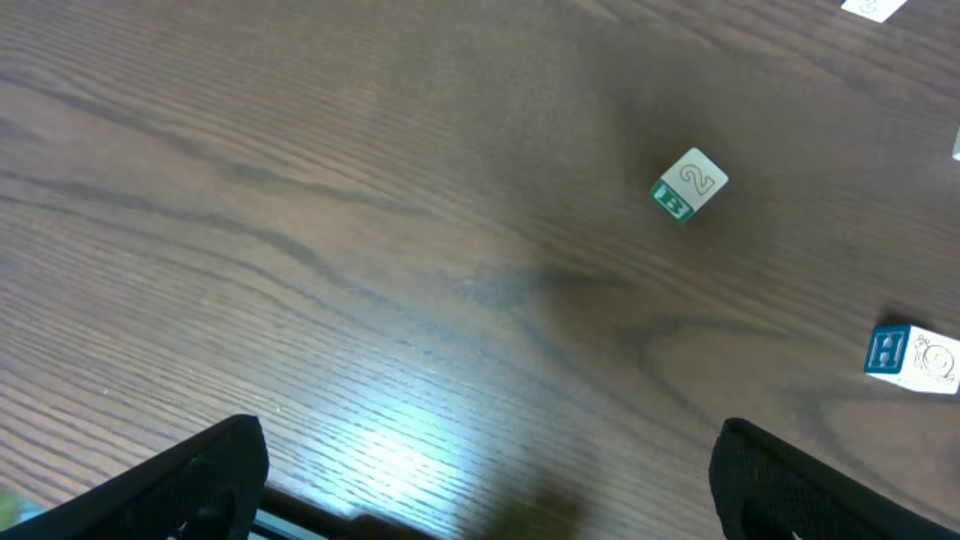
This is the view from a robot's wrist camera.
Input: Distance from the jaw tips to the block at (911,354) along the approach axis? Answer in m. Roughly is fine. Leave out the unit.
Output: 0.15
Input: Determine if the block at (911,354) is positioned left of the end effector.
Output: No.
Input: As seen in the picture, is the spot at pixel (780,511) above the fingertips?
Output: No.
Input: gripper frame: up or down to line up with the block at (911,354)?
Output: down
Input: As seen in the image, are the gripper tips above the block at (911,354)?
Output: No.
